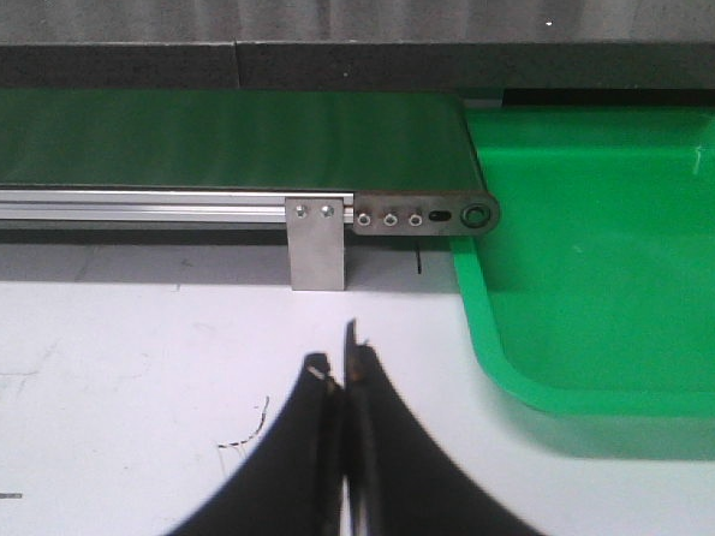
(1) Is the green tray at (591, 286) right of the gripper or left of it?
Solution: Right.
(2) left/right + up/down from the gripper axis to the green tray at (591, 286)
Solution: Right: 15.5 cm, down: 8.7 cm.
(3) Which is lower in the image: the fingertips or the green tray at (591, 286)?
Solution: The fingertips.
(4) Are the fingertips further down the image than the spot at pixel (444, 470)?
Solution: No.
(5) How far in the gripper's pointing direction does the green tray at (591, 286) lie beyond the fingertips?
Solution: Approx. 23.3 cm.
